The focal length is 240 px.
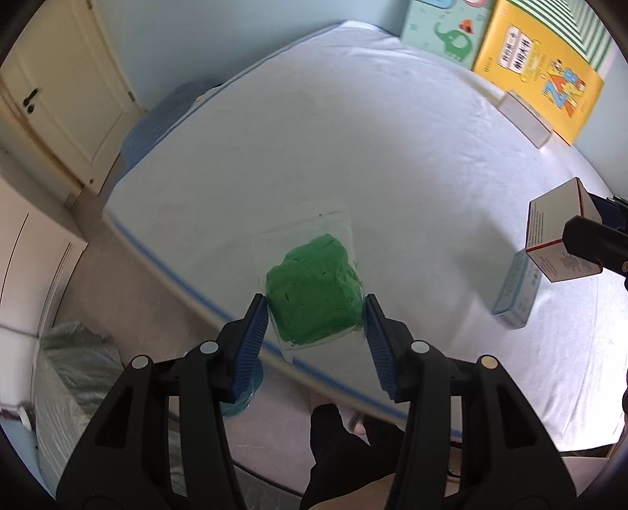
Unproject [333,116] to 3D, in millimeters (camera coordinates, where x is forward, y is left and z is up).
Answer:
(274, -21, 164)

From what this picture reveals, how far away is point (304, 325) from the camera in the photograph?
0.107 m

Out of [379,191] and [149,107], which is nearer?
[379,191]

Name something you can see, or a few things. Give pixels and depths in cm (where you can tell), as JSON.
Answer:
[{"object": "white bed", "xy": [352, 136], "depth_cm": 26.0}, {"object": "long white box", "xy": [525, 121]}, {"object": "striped bag", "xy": [75, 385]}, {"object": "pale blue box", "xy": [516, 293]}]

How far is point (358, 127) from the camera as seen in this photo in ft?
0.879

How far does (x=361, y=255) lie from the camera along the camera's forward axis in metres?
0.200

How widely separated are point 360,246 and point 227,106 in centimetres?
26.4

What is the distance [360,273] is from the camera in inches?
7.56

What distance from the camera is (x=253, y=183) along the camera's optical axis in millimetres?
223

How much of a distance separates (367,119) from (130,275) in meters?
1.178

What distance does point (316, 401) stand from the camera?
706 mm

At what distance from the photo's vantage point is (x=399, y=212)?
0.731 ft

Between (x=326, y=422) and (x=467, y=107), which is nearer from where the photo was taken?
(x=467, y=107)

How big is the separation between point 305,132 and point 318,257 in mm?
201

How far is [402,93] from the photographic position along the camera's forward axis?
30.7 cm

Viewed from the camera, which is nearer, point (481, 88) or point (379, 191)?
point (379, 191)

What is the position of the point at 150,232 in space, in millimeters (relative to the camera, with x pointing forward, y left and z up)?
(197, 161, 14)

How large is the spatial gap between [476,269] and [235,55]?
0.946 meters
